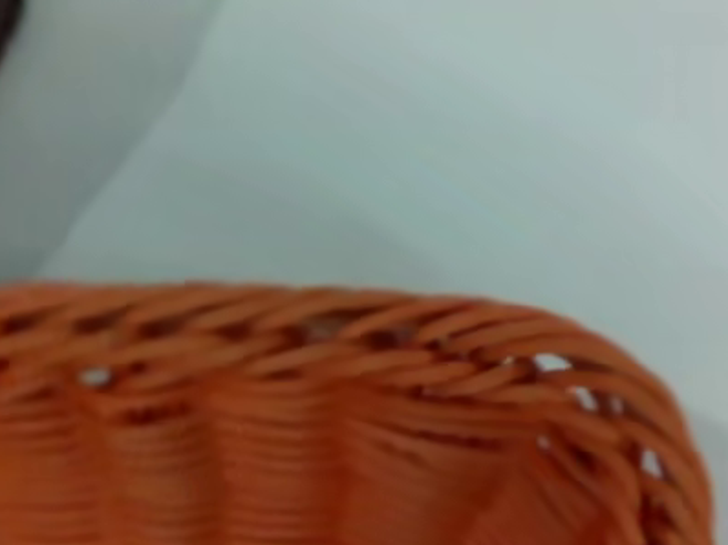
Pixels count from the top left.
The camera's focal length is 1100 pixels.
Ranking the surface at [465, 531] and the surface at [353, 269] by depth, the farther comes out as the surface at [353, 269].
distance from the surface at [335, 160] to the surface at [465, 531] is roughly 11cm
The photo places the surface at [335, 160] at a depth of 30cm.
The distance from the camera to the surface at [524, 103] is 31cm.
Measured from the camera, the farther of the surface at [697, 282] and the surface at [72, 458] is the surface at [697, 282].
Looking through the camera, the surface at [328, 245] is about 29cm away.
